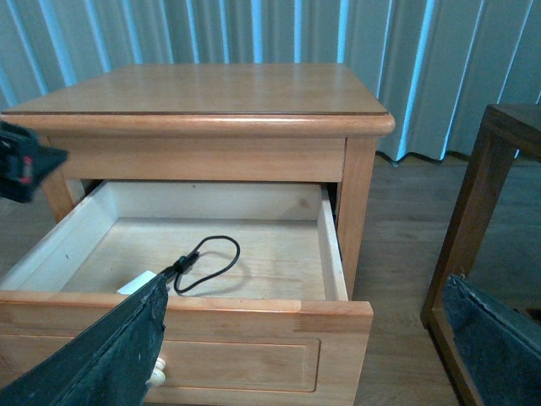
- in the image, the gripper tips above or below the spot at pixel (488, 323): Above.
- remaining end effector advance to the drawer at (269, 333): 109 millimetres.
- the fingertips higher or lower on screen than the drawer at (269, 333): Higher.
